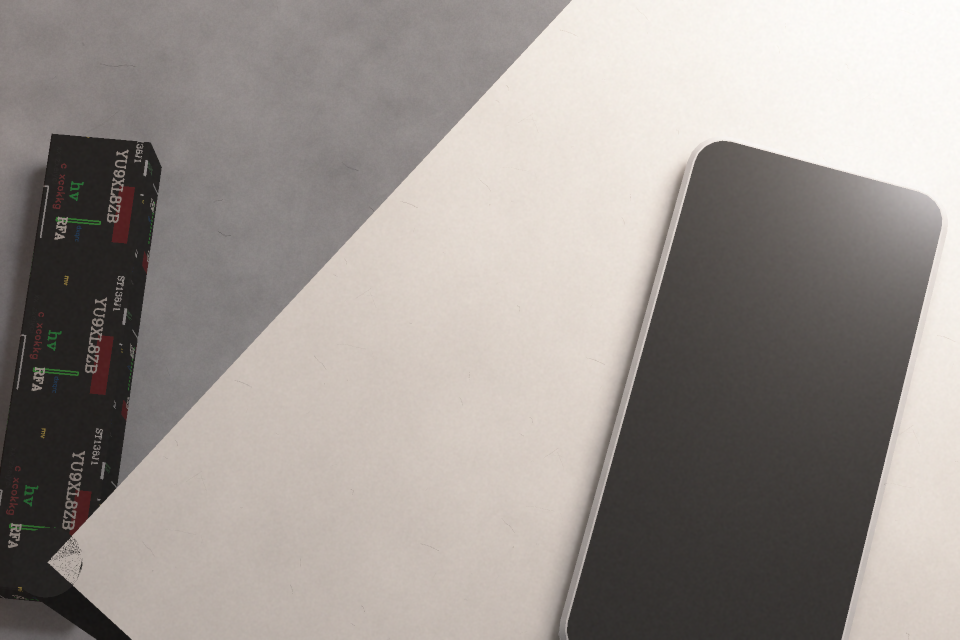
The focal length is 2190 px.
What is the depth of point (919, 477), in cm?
60.2
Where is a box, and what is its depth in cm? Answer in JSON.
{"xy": [77, 339], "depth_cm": 94.8}
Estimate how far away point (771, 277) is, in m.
0.61
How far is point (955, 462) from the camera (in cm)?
60.3
